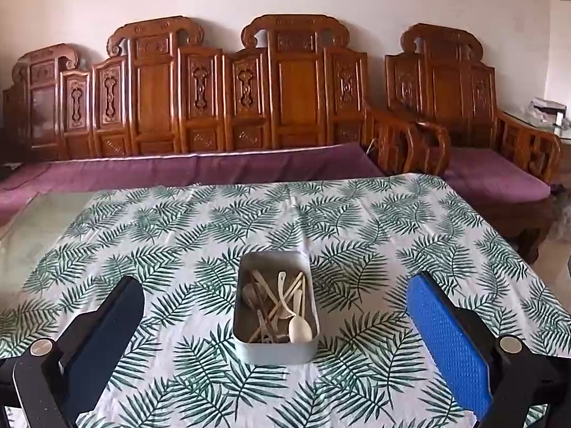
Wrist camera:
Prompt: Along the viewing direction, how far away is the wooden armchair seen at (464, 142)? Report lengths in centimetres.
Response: 157.2 cm.

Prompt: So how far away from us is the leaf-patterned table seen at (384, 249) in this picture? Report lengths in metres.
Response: 0.662 m.

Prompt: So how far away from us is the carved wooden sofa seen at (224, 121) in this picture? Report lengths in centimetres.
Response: 153.0 cm.

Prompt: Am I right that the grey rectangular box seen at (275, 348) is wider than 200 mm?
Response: No.

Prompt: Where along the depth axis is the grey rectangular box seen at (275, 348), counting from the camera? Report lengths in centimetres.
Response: 40.1 cm.

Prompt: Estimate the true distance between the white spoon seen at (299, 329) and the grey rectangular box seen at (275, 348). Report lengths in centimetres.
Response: 4.7 cm.

